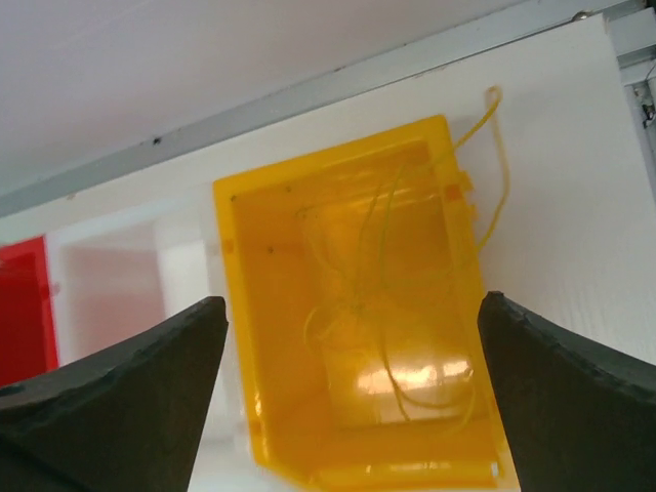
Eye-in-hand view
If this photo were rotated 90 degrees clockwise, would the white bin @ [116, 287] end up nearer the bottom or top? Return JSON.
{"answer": "top"}
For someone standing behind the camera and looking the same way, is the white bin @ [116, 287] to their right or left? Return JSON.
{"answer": "left"}
